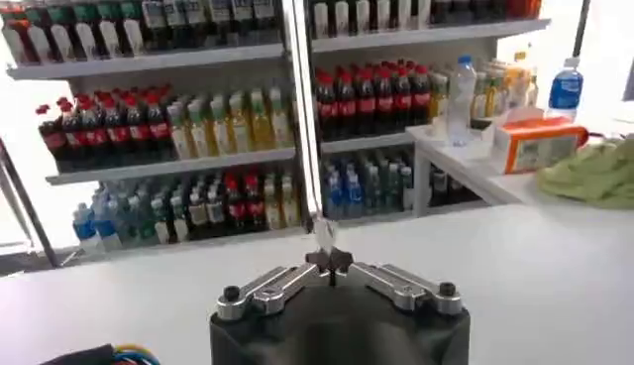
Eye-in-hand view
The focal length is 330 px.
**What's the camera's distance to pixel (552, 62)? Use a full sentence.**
In this image, the depth of pixel (552, 62) is roughly 63.9 inches.

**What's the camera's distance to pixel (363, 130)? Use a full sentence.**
In this image, the depth of pixel (363, 130) is roughly 48.8 inches.

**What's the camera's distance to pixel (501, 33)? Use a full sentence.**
In this image, the depth of pixel (501, 33) is roughly 46.5 inches.

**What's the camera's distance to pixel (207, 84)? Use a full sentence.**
In this image, the depth of pixel (207, 84) is roughly 55.9 inches.

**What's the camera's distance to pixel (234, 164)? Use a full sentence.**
In this image, the depth of pixel (234, 164) is roughly 46.6 inches.

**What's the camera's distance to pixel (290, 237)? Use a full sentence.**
In this image, the depth of pixel (290, 237) is roughly 19.9 inches.

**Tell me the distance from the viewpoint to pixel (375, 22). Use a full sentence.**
The camera is separated from pixel (375, 22) by 44.9 inches.

